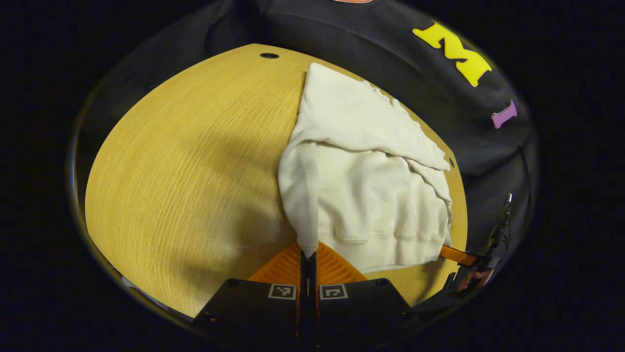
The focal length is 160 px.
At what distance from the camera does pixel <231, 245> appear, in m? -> About 0.137 metres.
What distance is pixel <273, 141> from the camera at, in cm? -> About 20.1 centimetres.
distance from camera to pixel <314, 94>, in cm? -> About 24.7 centimetres.
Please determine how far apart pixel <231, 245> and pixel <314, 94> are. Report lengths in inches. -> About 11.6 inches.
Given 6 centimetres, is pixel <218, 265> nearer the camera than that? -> No.
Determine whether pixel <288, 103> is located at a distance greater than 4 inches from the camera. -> Yes.
